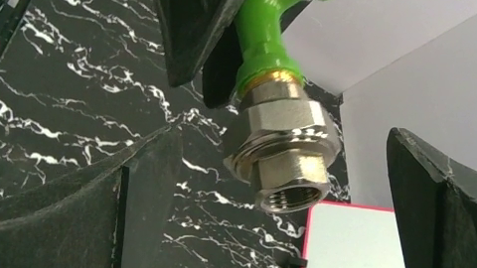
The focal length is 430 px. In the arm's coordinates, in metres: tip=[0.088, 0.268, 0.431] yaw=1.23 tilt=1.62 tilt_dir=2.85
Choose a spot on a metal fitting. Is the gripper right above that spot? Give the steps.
Metal fitting: at (280, 142)
Where the gripper would land: (281, 135)
Gap right in the image ≈ -0.004 m
Gap up in the image ≈ -0.007 m
Image right, in the arm's axes = (cos(yaw), sin(yaw)) = (cos(1.23), sin(1.23)) = (0.334, 0.942)
Image up, in the arm's axes = (-sin(yaw), cos(yaw)) = (-0.942, 0.334)
Move = gap right * image right + gap up * image up = -0.004 * (0.334, 0.942) + (-0.007) * (-0.942, 0.334) = (0.005, -0.006) m
Target = tip + move = (0.088, 0.268) + (0.005, -0.006) = (0.093, 0.262) m
Length of the move = sqrt(0.005^2 + (-0.006)^2) = 0.008 m
Lined up (within 0.02 m)? 0.008 < 0.02, so yes
